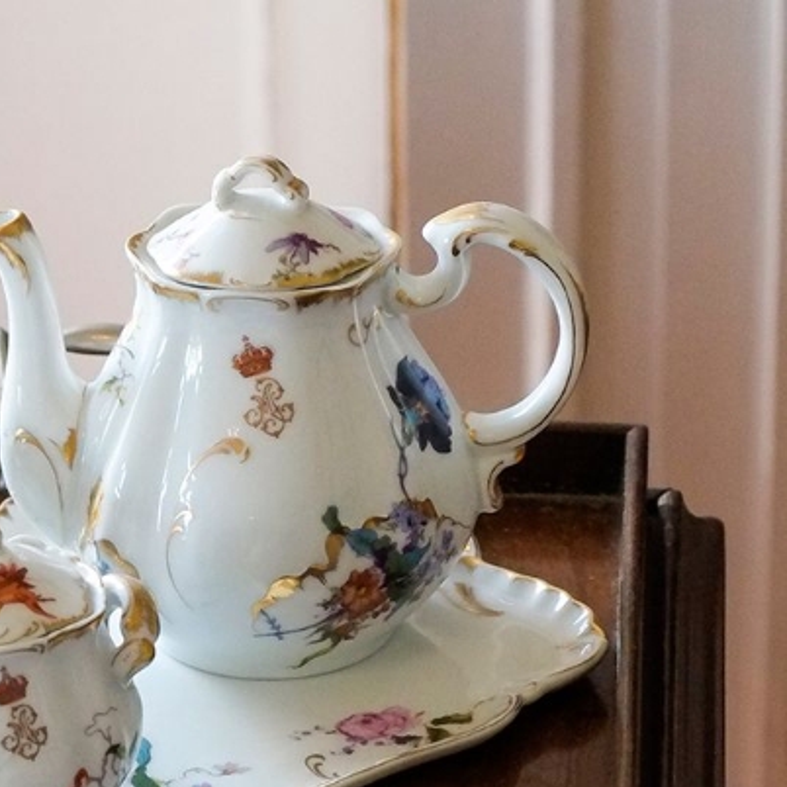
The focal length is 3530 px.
From the viewpoint of this photo, the porcelain teapot at (267, 416) is 1.104 meters away.
The real-world width of the porcelain teapot at (267, 416) is close to 0.181 meters.
